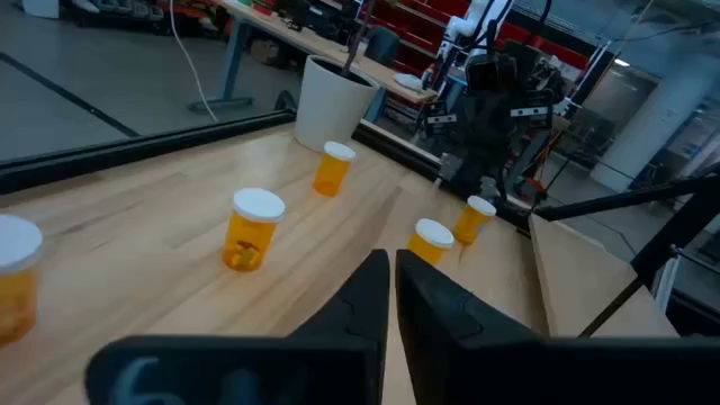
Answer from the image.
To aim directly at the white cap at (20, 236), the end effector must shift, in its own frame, down.
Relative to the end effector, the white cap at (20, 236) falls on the left.
